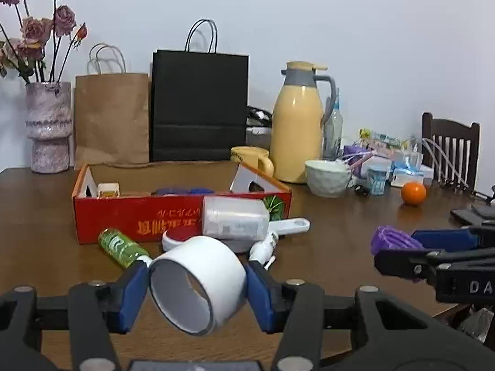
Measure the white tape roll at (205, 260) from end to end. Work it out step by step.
Actual span: about 3.9 cm
Endpoints: (177, 246), (222, 325)
Span in pixels = sqrt((222 - 177)^2 + (325 - 246)^2) = 91 px
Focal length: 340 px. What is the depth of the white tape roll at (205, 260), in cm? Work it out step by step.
Depth = focal length * actual span / span in pixels = 340 * 3.9 / 91 = 14.6 cm
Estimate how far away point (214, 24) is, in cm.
92.8
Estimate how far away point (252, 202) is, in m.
0.46
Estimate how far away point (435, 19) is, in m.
1.07
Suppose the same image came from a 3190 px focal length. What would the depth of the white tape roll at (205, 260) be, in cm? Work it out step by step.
Depth = focal length * actual span / span in pixels = 3190 * 3.9 / 91 = 136.7 cm
